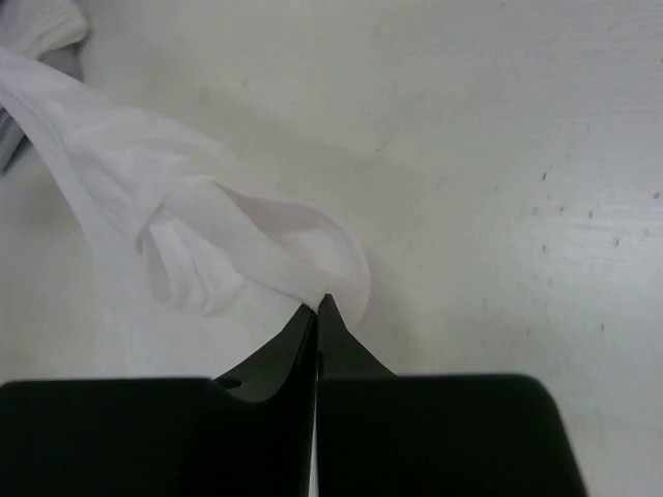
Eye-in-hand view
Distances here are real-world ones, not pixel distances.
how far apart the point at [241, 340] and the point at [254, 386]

23.7 cm.

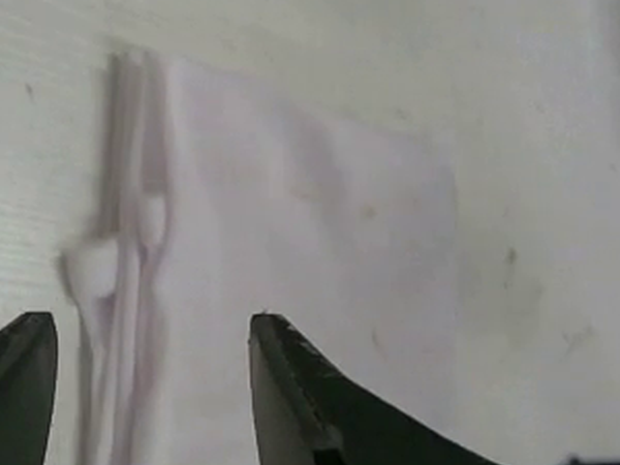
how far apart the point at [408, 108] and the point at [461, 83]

5.9 cm.

